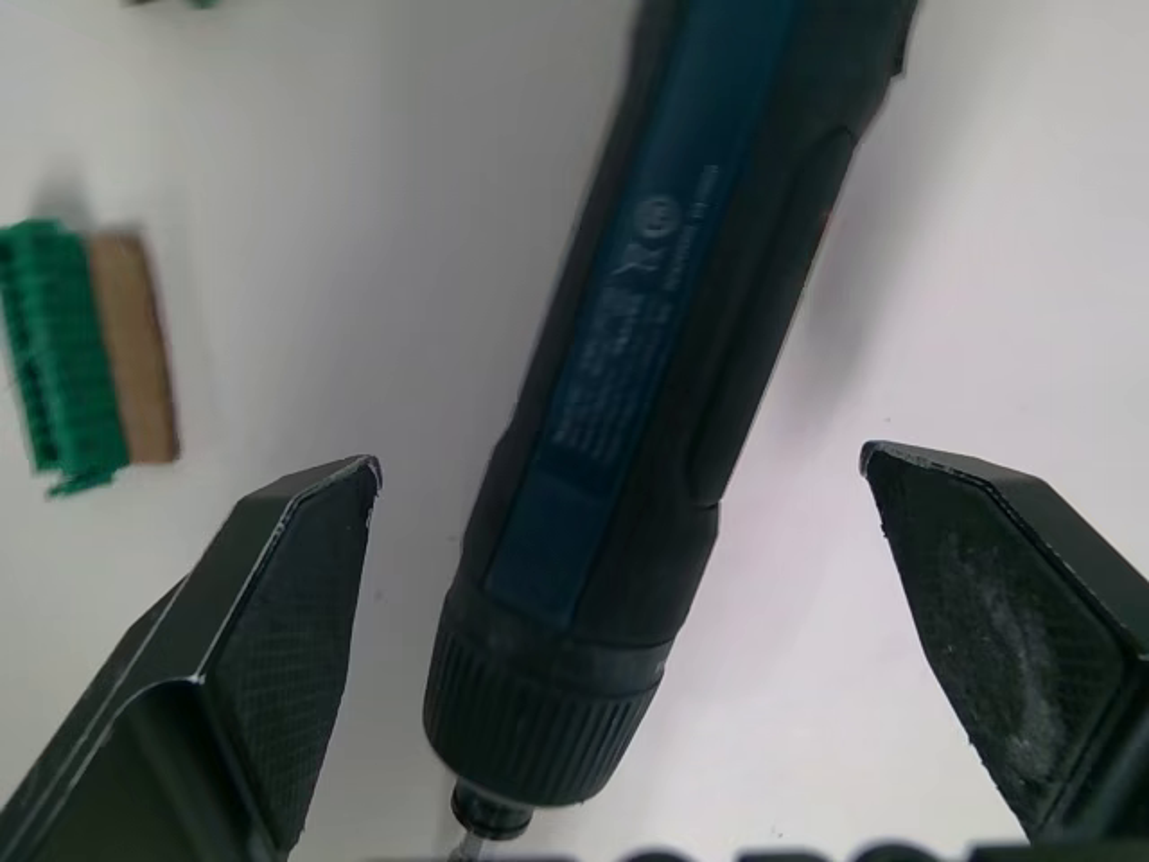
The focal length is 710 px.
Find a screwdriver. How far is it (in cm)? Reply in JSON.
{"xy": [747, 106], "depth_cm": 8.6}
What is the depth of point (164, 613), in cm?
6.3
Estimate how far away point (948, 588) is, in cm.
8.2
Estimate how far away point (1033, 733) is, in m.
0.069
